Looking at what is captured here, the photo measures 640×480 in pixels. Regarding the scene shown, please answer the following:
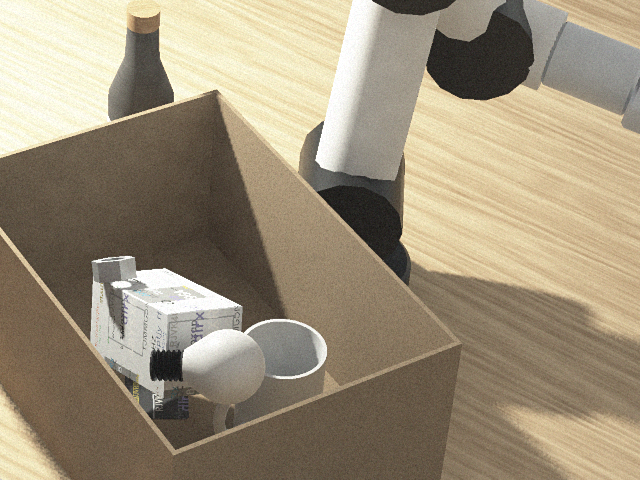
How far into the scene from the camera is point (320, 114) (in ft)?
7.212

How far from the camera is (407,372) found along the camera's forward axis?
5.488 ft

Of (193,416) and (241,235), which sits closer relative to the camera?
(193,416)

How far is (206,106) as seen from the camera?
75.88 inches

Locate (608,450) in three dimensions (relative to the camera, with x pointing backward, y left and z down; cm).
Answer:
(-185.3, -24.8, 18.1)

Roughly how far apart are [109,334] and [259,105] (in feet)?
1.575

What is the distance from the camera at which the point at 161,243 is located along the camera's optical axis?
2000 millimetres

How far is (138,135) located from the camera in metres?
1.902

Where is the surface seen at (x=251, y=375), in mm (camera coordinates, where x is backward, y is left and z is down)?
(-1673, 53, 105)

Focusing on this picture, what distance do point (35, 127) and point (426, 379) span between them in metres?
0.623

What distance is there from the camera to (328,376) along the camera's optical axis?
1894 millimetres

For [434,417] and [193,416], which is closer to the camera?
[434,417]

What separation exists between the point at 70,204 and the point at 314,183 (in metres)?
0.219

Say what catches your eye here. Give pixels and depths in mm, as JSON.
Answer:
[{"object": "nut", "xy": [114, 269], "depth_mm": 1765}]

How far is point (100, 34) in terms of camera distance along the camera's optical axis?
227.8cm

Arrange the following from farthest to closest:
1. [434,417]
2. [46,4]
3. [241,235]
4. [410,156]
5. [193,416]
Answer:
1. [46,4]
2. [410,156]
3. [241,235]
4. [193,416]
5. [434,417]

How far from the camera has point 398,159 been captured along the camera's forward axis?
1877mm

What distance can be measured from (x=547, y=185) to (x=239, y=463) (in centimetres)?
62.8
